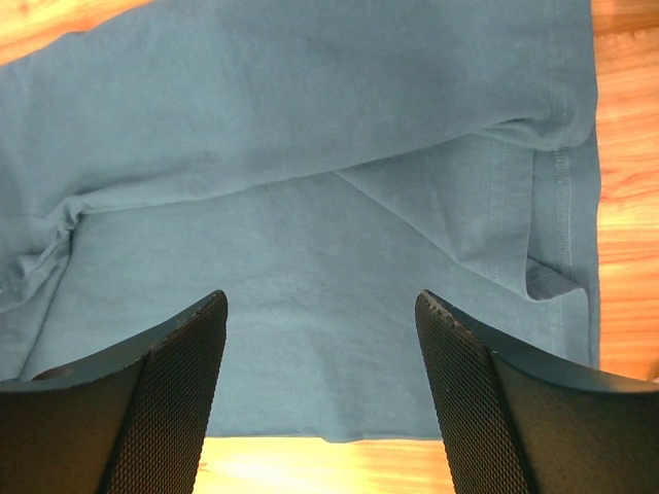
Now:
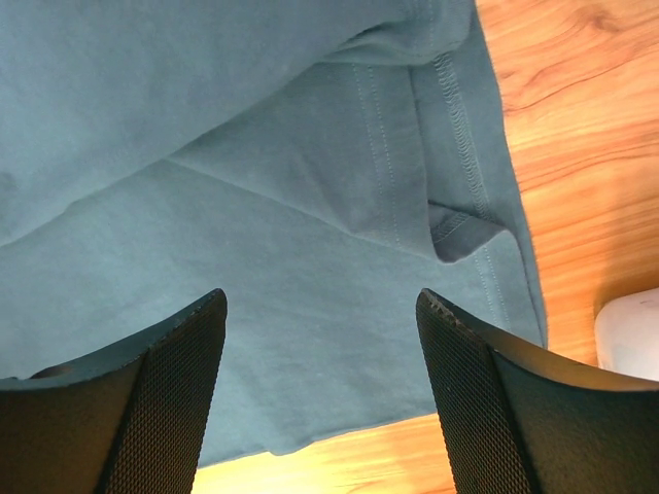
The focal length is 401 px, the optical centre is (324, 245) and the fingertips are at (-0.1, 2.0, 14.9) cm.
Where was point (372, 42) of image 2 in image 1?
[515, 128]
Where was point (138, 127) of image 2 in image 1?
[328, 143]
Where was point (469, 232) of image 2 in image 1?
[551, 282]
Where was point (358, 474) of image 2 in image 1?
[392, 487]
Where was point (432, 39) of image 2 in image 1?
[561, 136]
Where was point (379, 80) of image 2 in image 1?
[509, 155]
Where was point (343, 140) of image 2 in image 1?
[471, 191]
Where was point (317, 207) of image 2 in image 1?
[438, 235]
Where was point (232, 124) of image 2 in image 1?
[393, 160]
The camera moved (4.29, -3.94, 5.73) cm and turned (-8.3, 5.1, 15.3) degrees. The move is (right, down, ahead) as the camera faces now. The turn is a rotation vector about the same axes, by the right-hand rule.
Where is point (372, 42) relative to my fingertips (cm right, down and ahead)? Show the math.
Same point in image 1: (515, 128)
Lens distortion: small
Without the rotation = (515, 128) rotated by (8.3, -5.1, -15.3) degrees = (438, 24)
Parallax in x = 438 - 372 = 66 px
Pixels from centre = 438 - 324 = 114 px
Depth = (focal length * move right - pixels from centre * move ahead) / parallax = (401 * 4.29 - 114 * 5.73) / 66 = (1720.29 - 653.22) / 66 = 1067.07 / 66 = 16.2 cm
Right of the camera = (x - centre x) * depth / focal length = (372 - 324) * 16.2 / 401 = 1.9 cm
Down from the camera = (y - centre y) * depth / focal length = (42 - 245) * 16.2 / 401 = -8.2 cm
Offset = (right, down, depth) - fingertips = (1.9, -8.2, 16.2) - (-0.1, 2.0, 14.9) = (2.0, -10.2, 1.3) cm
Would closing now pinch that exact spot? no
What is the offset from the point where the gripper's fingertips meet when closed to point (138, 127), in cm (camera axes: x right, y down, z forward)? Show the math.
Same point in image 1: (328, 143)
Lens distortion: small
Without the rotation = (328, 143) rotated by (8.3, -5.1, -15.3) degrees = (255, 86)
Parallax in x = 255 - 138 = 117 px
Pixels from centre = 255 - 324 = -69 px
Depth = (focal length * move right - pixels from centre * move ahead) / parallax = (401 * 4.29 - (-69) * 5.73) / 117 = (1720.29 - (-395.37)) / 117 = 2115.66 / 117 = 18.1 cm
Right of the camera = (x - centre x) * depth / focal length = (138 - 324) * 18.1 / 401 = -8.4 cm
Down from the camera = (y - centre y) * depth / focal length = (127 - 245) * 18.1 / 401 = -5.3 cm
Offset = (right, down, depth) - fingertips = (-8.4, -5.3, 18.1) - (-0.1, 2.0, 14.9) = (-8.3, -7.3, 3.2) cm
Would closing now pinch that exact spot? no
